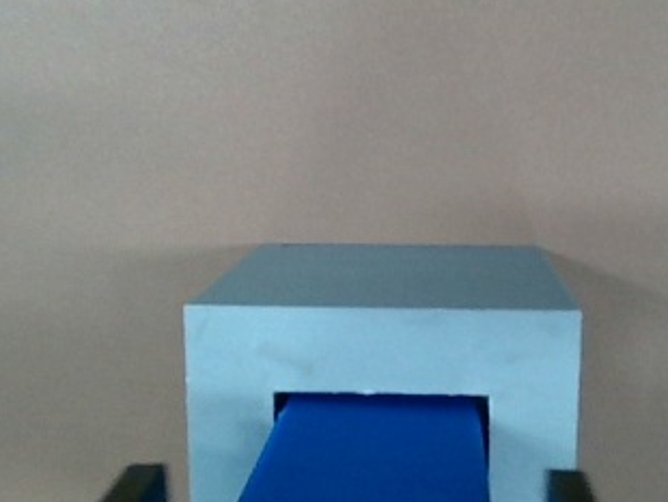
The distance from the camera to the spot at x=425, y=248 is 256mm.
From where the picture was taken, the spot at x=46, y=447 is about 289mm away.
Looking through the camera, the spot at x=171, y=248 is about 272mm away.
The estimated distance from the spot at x=171, y=248 to the spot at x=462, y=462 is 138mm.
